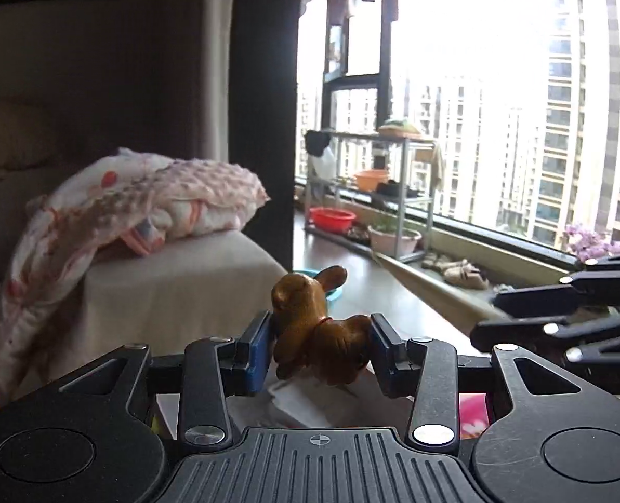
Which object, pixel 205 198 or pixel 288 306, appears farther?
pixel 205 198

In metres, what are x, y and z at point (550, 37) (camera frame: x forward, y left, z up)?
(1.665, -1.385, 1.209)

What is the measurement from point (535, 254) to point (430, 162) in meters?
0.824

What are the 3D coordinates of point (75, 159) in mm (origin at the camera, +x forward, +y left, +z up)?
(854, 610, 230)

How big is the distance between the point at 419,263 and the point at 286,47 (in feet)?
5.334

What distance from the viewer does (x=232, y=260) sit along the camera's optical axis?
1.554 feet

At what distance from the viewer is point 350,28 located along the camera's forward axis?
8.237ft

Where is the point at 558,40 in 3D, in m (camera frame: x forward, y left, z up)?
(1.636, -1.419, 1.184)

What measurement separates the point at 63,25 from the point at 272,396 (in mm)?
1143

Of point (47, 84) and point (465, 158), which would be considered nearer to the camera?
point (47, 84)

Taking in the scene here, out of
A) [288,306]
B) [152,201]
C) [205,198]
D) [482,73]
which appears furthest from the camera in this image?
[482,73]

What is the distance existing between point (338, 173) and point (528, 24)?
5.550ft

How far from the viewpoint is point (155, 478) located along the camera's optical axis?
0.162 ft

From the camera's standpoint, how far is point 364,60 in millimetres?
2636

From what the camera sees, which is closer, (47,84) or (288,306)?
(288,306)

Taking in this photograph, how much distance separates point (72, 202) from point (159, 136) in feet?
1.674

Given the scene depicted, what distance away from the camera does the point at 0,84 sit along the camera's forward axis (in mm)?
766

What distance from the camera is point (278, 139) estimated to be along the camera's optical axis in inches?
41.16

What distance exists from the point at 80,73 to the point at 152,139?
331mm

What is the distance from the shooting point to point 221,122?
2.495 feet

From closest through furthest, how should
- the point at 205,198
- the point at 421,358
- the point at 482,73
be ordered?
the point at 421,358 → the point at 205,198 → the point at 482,73

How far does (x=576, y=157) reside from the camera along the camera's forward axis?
1786mm

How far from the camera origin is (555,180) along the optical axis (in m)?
1.921
